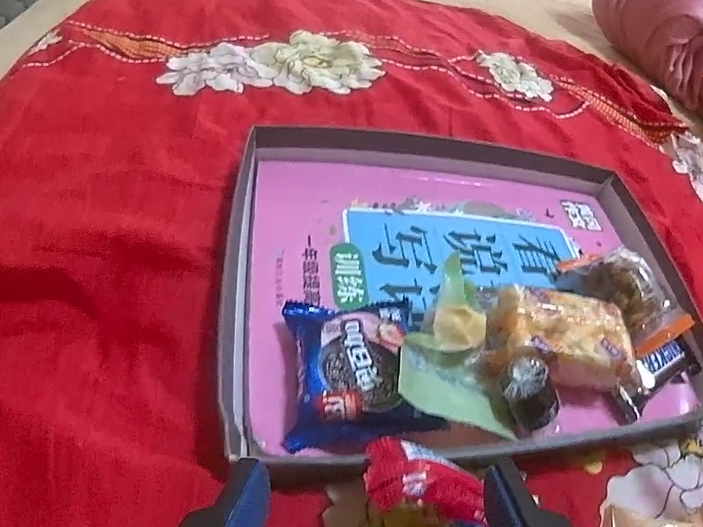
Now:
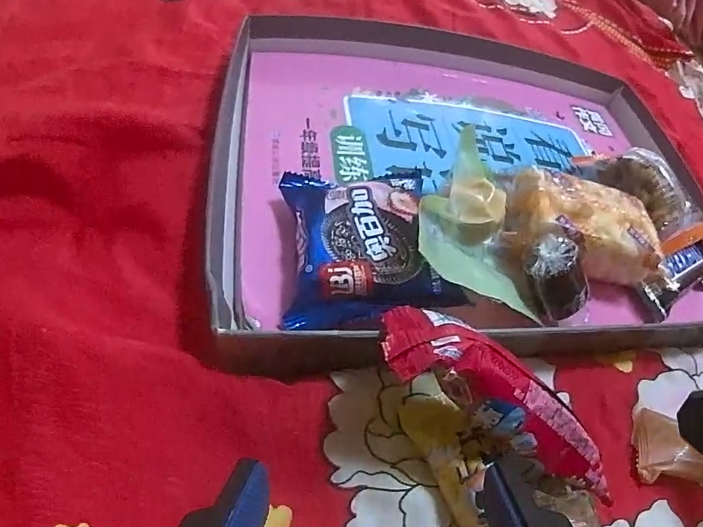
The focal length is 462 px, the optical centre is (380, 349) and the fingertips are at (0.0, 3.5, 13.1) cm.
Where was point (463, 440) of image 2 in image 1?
out of view
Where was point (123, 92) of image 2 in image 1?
[138, 205]
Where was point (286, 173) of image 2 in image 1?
[288, 301]
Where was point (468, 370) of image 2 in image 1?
[434, 499]
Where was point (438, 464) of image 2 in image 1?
out of view
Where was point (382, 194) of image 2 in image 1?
[371, 326]
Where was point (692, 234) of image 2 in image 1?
[670, 331]
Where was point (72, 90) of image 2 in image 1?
[91, 197]
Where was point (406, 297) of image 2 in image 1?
[391, 421]
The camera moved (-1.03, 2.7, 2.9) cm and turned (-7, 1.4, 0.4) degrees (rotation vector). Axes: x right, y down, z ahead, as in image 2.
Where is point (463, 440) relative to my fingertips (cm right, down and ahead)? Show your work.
Same point in image 1: out of view, so can't triangulate
Depth by eye ≈ 16.1 cm
Right of the camera = (x - centre x) · depth / focal length = (463 - 380) · 16.1 / 462 = 2.9 cm
Down from the camera = (y - centre y) · depth / focal length = (440 - 349) · 16.1 / 462 = 3.2 cm
From the fingertips = (right, down, depth) - fingertips = (2.9, 3.2, 16.1) - (0.0, 3.5, 13.1) = (2.9, -0.3, 3.0) cm
Would the fingertips close on that exact spot? no
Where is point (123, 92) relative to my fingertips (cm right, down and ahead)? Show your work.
Same point in image 1: (138, 205)
Lens distortion: too large to triangulate
Depth by eye ≈ 19.8 cm
Right of the camera ≈ -14.3 cm
Down from the camera ≈ -14.3 cm
From the fingertips = (right, down, depth) - fingertips = (-14.3, -14.3, 19.8) - (0.0, 3.5, 13.1) = (-14.3, -17.8, 6.7) cm
Would the fingertips close on that exact spot? no
